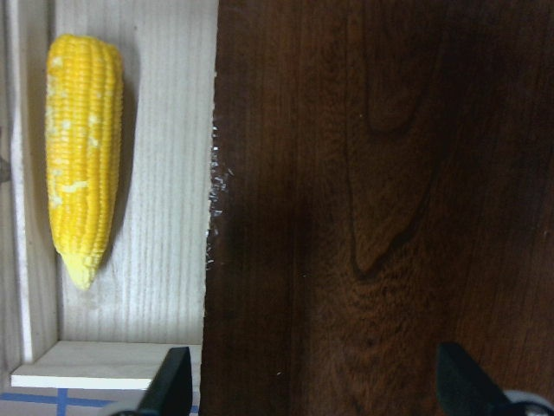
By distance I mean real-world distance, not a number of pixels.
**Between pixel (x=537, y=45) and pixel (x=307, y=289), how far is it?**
20.3 cm

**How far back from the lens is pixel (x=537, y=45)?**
Estimated at 24.1 cm.

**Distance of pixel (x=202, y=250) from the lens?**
Depth: 33.2 cm.

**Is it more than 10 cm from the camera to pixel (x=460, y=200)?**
yes

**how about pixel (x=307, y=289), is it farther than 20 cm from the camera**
yes

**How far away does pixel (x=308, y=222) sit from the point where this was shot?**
Around 24.5 cm.

